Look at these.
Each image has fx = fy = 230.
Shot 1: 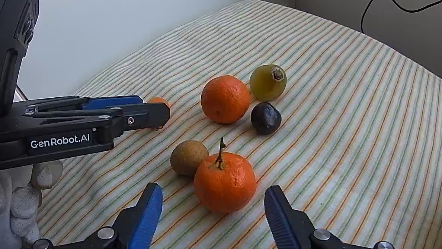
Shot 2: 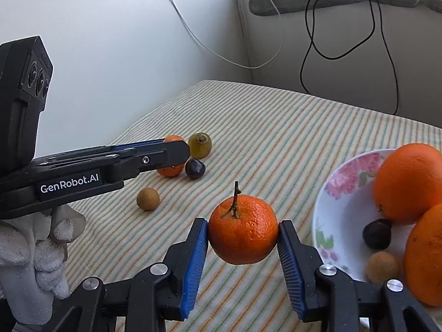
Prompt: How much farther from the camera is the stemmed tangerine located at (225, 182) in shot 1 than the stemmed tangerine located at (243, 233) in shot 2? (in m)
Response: 0.021 m

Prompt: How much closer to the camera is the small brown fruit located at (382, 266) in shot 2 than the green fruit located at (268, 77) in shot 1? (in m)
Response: 0.058 m

